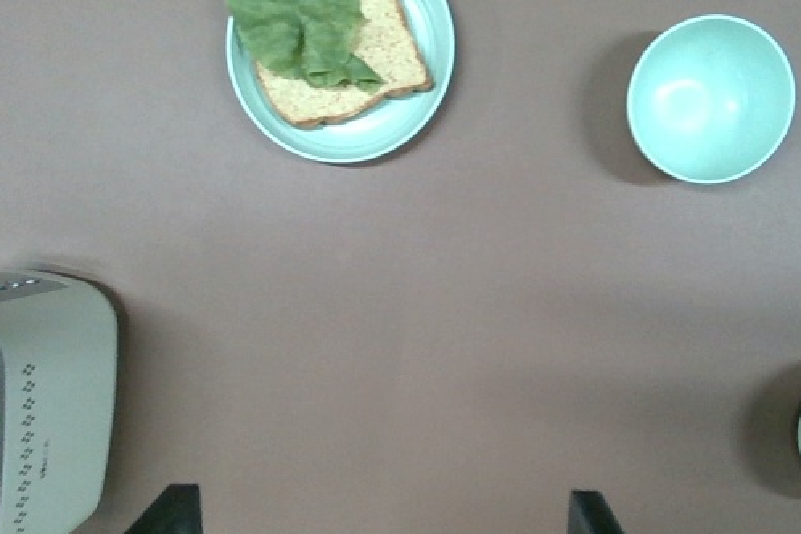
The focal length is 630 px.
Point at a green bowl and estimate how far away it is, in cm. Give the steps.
Pixel: (711, 92)
Opposite edges: (685, 178), (738, 18)
Size in pixels = √((738 - 685)² + (178 - 18)²) = 169 px
Real size ≈ 13.2 cm
Distance = focal length · real size / size in pixels = 630 · 13.2 / 169 = 49.2 cm
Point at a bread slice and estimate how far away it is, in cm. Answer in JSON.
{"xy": [385, 47], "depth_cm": 53.9}
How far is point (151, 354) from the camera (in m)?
0.606
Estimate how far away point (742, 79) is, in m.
0.532
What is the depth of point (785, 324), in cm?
57.8
